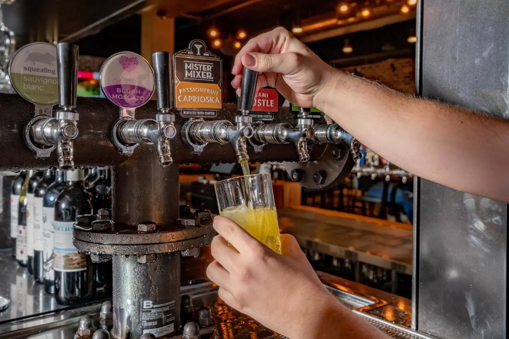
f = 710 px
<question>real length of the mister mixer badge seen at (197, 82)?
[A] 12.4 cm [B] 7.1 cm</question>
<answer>[A]</answer>
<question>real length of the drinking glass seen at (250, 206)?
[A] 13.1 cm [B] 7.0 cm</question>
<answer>[A]</answer>
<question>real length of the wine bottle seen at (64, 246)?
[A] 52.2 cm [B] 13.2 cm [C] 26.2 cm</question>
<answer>[C]</answer>
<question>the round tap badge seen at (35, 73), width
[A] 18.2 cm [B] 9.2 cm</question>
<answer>[B]</answer>
